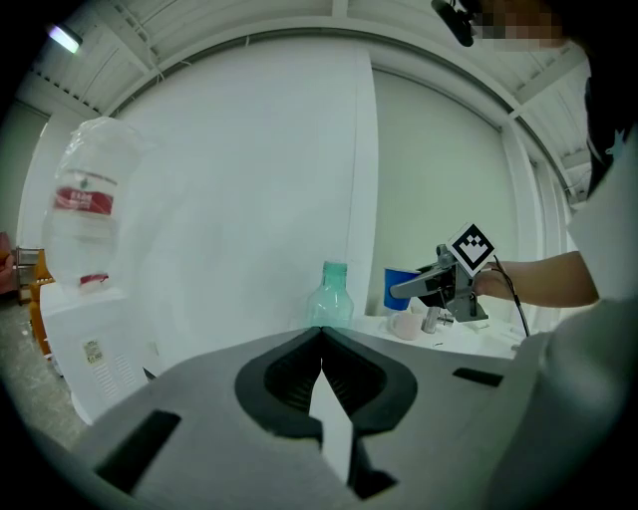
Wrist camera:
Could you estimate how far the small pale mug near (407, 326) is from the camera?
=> Estimated at 42.0 cm.
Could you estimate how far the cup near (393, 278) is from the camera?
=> Estimated at 25.4 cm.
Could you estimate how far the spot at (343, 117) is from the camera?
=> Estimated at 51.6 cm.
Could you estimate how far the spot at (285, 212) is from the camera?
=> Estimated at 51.2 cm.
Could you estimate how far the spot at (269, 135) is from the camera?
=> Estimated at 51.6 cm.
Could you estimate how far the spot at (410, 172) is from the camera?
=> Estimated at 64.3 cm.
